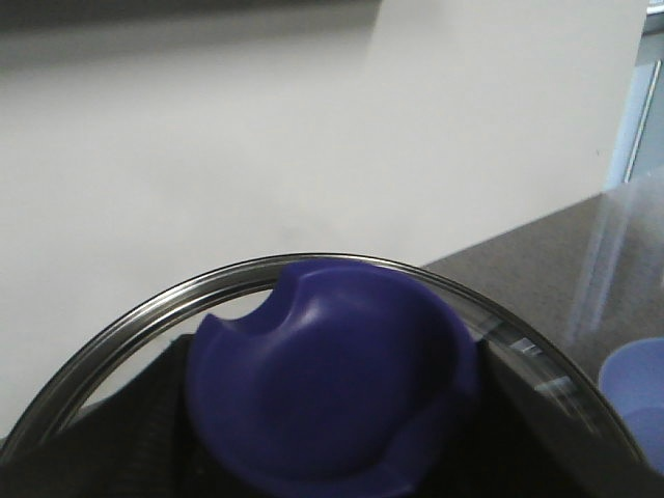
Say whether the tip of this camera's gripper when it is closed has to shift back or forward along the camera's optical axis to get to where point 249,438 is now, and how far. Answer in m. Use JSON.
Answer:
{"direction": "back", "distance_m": 0.019}

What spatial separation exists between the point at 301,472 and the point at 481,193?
511 mm

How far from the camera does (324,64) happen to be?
0.396 metres

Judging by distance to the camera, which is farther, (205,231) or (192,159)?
(205,231)

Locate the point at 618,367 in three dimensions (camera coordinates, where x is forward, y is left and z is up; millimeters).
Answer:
(369, -204, -99)

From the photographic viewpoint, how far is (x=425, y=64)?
45.1 cm

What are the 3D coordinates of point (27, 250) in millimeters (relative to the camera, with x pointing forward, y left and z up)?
(339, 200, -15)

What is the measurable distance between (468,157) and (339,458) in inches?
18.49

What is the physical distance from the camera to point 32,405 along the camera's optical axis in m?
0.150

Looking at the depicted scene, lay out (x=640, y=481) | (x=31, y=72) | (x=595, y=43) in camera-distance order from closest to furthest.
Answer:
(x=640, y=481)
(x=31, y=72)
(x=595, y=43)

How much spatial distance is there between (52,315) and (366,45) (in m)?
0.311

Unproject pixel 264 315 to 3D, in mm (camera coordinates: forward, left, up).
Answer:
(118, 16, -20)

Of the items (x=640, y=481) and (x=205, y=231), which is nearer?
(x=640, y=481)

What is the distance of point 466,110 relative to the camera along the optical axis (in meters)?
0.500

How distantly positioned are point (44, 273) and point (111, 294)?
49mm

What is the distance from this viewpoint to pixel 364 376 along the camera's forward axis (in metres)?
0.111

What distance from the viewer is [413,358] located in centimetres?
11.3

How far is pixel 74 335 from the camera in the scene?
1.261 feet

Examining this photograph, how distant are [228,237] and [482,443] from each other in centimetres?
33.5

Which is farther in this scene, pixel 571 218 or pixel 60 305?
pixel 571 218

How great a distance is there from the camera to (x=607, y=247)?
1.950ft

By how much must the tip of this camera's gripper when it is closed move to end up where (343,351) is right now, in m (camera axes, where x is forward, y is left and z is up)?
(-0.002, -0.003, 0.005)

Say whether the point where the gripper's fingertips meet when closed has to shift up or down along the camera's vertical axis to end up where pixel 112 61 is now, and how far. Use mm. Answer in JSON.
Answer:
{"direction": "up", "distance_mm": 135}

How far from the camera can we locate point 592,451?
0.242ft

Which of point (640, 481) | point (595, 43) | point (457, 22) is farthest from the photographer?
point (595, 43)

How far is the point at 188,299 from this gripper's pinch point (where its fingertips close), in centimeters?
8.1

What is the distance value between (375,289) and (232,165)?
0.289 m
